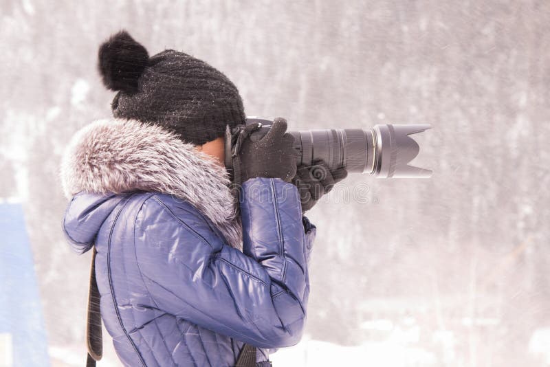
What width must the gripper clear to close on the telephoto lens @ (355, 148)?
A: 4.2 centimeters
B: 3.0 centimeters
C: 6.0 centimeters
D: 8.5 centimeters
D
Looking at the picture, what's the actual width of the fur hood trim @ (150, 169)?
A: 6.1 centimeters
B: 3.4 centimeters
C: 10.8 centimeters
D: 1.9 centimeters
C
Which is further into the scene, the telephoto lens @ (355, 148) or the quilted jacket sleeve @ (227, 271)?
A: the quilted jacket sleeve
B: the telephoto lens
B
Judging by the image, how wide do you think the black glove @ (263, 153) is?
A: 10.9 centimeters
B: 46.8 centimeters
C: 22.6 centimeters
A
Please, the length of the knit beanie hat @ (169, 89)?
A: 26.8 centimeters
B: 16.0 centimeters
A
